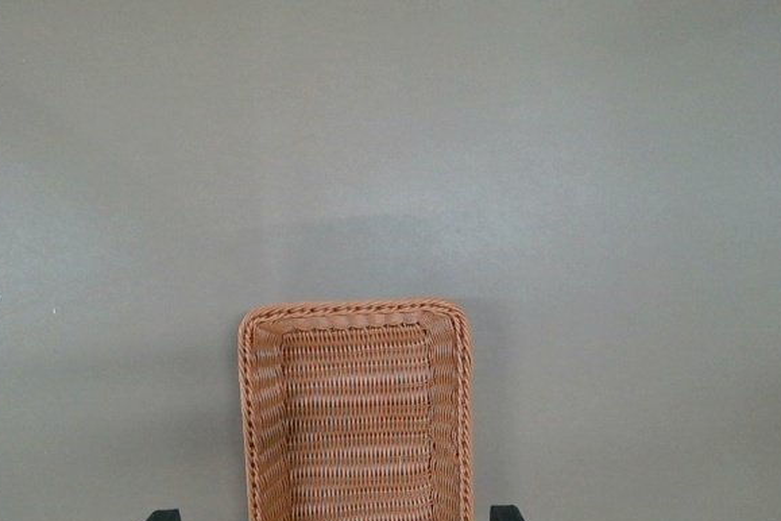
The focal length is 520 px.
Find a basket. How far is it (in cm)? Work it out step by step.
Pixel: (355, 388)
Edges: (246, 458), (471, 451)
Size in pixels = √((471 − 246)² + (458 − 451)²) = 225 px
Real size ≈ 24.0 cm
Depth = focal length × real size / size in pixels = 520 × 24.0 / 225 = 55.5 cm
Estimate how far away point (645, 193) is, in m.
0.586
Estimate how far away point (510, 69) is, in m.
0.571
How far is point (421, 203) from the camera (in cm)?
58.6
